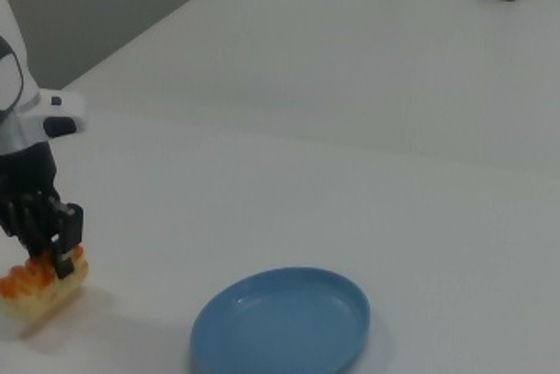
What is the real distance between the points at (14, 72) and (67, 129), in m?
0.102
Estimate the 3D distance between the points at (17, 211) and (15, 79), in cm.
20.2
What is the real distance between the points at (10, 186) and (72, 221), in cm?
7.7
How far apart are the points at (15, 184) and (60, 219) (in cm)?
6.1
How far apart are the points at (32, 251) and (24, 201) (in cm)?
8.0
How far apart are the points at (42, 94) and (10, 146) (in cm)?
7.1
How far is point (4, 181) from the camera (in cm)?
110.5
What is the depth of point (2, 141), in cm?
107.2
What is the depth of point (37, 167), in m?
1.113
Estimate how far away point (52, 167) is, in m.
1.136
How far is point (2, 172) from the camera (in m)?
1.100
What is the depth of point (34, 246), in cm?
120.3
